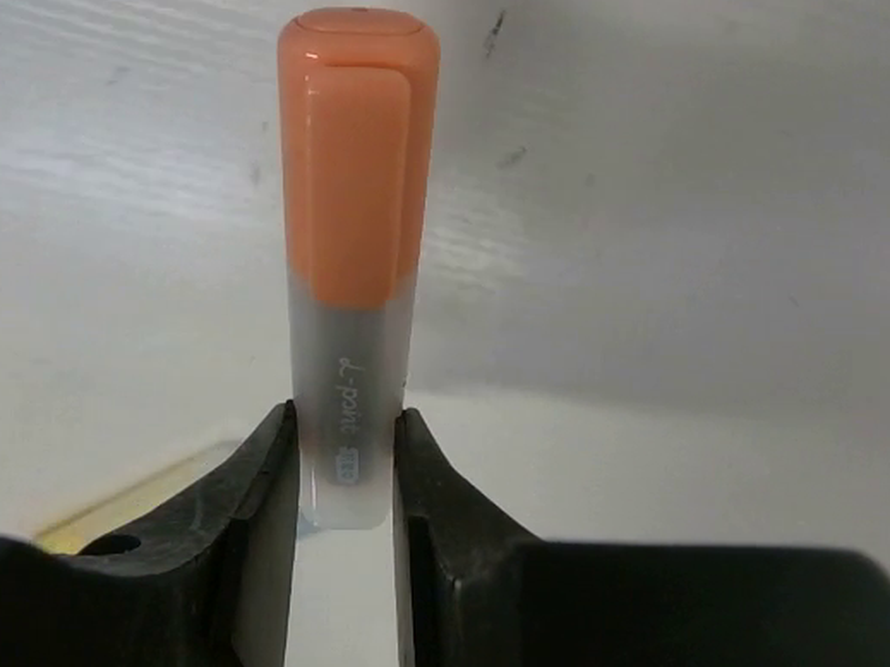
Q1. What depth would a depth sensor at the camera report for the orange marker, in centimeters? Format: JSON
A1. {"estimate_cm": 8.9}

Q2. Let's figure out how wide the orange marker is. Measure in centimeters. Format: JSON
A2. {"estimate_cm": 2.1}

